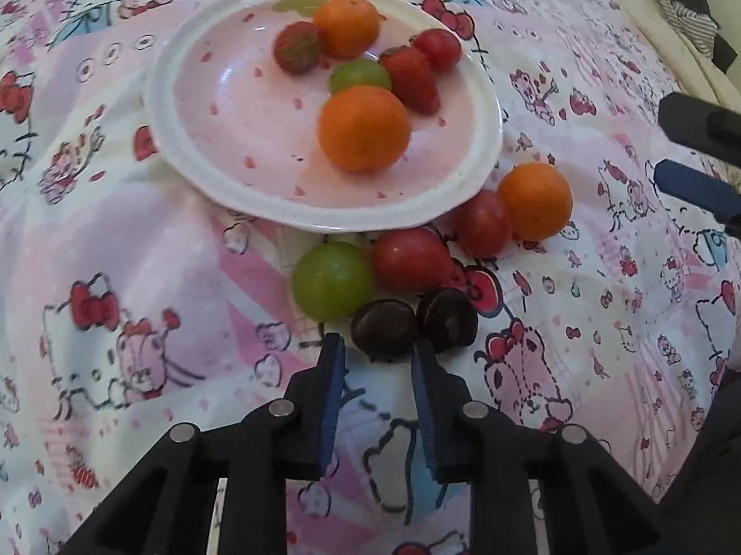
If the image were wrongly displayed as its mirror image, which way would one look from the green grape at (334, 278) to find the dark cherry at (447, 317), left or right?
left
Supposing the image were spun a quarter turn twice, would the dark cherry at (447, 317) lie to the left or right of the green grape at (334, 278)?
left
